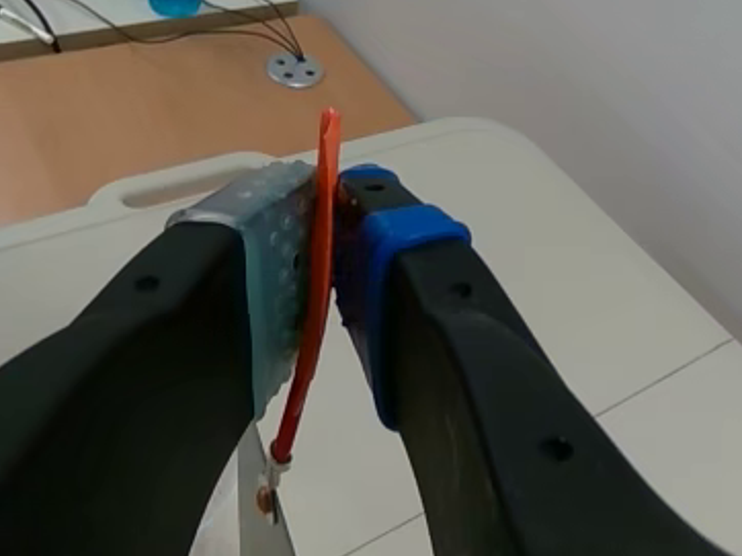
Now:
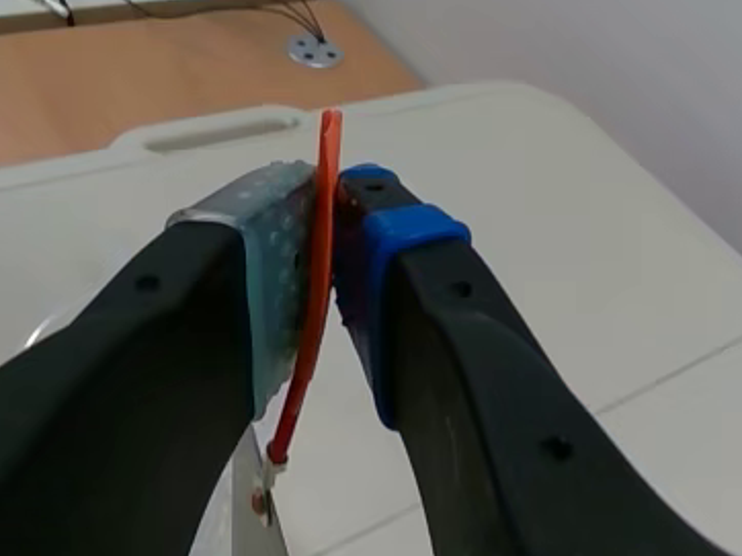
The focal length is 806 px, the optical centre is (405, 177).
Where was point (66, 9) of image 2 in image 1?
[51, 36]
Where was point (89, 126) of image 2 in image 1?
[76, 154]
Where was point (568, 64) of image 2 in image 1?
[534, 87]
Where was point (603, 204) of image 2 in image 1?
[555, 240]
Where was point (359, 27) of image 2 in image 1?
[338, 43]
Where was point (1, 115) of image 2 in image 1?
out of view
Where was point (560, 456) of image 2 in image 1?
on the gripper
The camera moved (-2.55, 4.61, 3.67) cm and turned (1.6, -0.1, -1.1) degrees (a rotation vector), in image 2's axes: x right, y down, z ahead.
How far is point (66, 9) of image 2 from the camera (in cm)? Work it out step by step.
Same point in image 1: (51, 36)
Lens distortion: small
Without the rotation = (51, 36) rotated by (-1.6, 0.1, 1.1) degrees = (57, 52)
Disparity in y = 52 − 9 = 43 px
Pixels from centre = 52 − 177 = -125 px
Depth = (focal length × move down − pixels from centre × move ahead) ÷ disparity = (806 × 4.61 − (-125) × 3.67) ÷ 43 = (3715.66 − (-458.75)) ÷ 43 = 4174.41 ÷ 43 = 97.1 cm
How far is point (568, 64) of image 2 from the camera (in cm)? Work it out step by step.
Same point in image 1: (534, 87)
Lens distortion: small
Without the rotation = (534, 87) rotated by (-1.6, 0.1, 1.1) degrees = (537, 112)
Disparity in y = 112 − 64 = 48 px
Pixels from centre = 112 − 177 = -65 px
Depth = (focal length × move down − pixels from centre × move ahead) ÷ disparity = (806 × 4.61 − (-65) × 3.67) ÷ 48 = (3715.66 − (-238.55)) ÷ 48 = 3954.21 ÷ 48 = 82.4 cm
